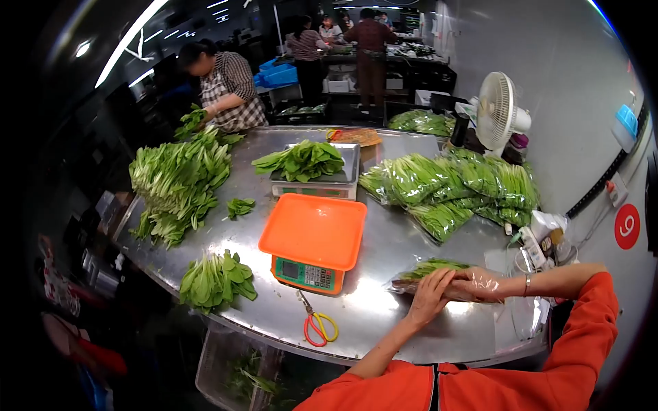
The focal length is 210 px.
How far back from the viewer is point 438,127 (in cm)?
113.8

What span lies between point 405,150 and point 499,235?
0.63 meters

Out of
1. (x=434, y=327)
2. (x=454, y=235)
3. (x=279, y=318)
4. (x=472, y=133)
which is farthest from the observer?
(x=472, y=133)

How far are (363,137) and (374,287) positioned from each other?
2.523 feet

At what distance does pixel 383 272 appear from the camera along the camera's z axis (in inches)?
25.67

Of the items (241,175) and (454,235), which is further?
(241,175)

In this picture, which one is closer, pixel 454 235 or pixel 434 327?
pixel 434 327

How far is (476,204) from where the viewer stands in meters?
0.71

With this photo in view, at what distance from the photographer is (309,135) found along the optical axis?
1.17 meters

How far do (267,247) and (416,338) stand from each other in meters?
0.52

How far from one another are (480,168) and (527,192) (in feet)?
0.83

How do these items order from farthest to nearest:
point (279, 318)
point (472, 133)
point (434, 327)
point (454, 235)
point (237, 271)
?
point (472, 133), point (454, 235), point (237, 271), point (279, 318), point (434, 327)

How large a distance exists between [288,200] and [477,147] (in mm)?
968

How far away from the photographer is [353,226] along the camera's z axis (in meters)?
0.62

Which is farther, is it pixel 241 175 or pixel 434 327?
pixel 241 175

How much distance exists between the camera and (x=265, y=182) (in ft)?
3.08

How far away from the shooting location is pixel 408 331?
0.40 meters

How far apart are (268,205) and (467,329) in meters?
0.88

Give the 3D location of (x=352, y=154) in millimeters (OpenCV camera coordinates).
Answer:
(48, -210, 854)

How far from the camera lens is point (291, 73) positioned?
2.46m

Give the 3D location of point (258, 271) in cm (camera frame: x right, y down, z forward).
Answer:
(-29.6, 23.6, 68.8)

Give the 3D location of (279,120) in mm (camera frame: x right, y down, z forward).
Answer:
(-669, -923, 2105)

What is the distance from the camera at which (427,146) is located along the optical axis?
101.4cm
